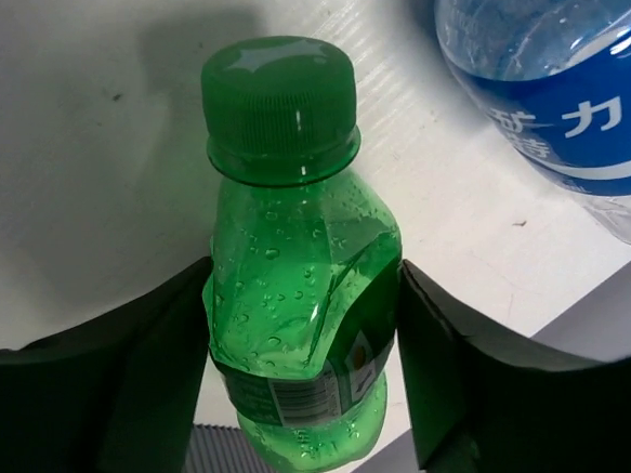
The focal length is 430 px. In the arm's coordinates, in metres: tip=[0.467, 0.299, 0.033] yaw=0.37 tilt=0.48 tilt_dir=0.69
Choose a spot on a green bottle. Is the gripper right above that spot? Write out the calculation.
Green bottle: pixel (300, 294)
Where the gripper would land: (306, 266)
Offset right in the picture: about -0.017 m
Offset up in the picture: about 0.034 m, after correcting for the viewing angle (in raw pixels, the point is below the landing spot)
Picture right, in the arm's axes = (cos(yaw), sin(yaw)) = (cos(0.37), sin(0.37)) = (0.932, 0.362)
Picture up, in the arm's axes = (-sin(yaw), cos(yaw)) = (-0.362, 0.932)
Move = offset right * picture right + offset up * picture up = -0.017 * (0.932, 0.362) + 0.034 * (-0.362, 0.932) = (-0.028, 0.026) m
Target = tip + move = (0.467, 0.299) + (-0.028, 0.026) = (0.439, 0.325) m
Distance to move = sqrt((-0.028)^2 + 0.026^2) = 0.038 m
Lined up (within 0.02 m)? 0.038 >= 0.02, so no
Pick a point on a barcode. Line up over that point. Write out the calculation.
Barcode: pixel (305, 403)
Where the gripper would land: (306, 266)
Offset right in the picture: about -0.021 m
Offset up in the picture: about 0.004 m
Picture right, in the arm's axes = (cos(yaw), sin(yaw)) = (cos(0.37), sin(0.37)) = (0.932, 0.362)
Picture up, in the arm's axes = (-sin(yaw), cos(yaw)) = (-0.362, 0.932)
Move = offset right * picture right + offset up * picture up = -0.021 * (0.932, 0.362) + 0.004 * (-0.362, 0.932) = (-0.021, -0.004) m
Target = tip + move = (0.467, 0.299) + (-0.021, -0.004) = (0.446, 0.295) m
Distance to move = sqrt((-0.021)^2 + (-0.004)^2) = 0.021 m
Lined up already (within 0.02 m)? 0.021 >= 0.02, so no
